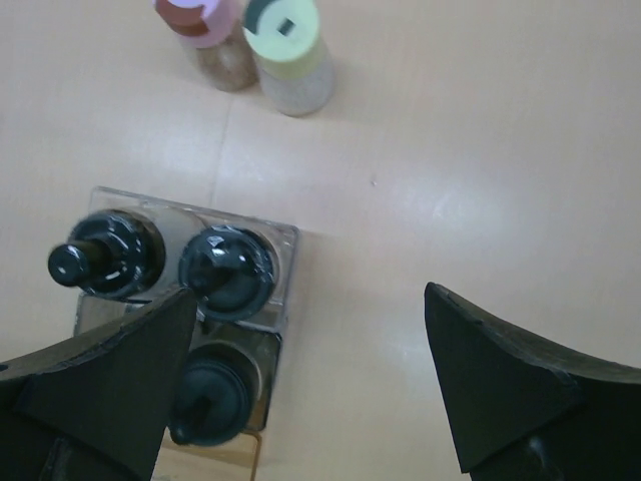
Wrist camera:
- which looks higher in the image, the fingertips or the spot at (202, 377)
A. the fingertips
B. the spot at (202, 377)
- A. the fingertips
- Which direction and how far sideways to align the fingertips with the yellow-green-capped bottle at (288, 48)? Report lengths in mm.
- left: 14 millimetres
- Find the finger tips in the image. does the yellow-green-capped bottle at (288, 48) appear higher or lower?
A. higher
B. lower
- A. higher
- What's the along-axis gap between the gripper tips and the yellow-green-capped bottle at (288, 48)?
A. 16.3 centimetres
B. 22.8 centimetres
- A. 16.3 centimetres
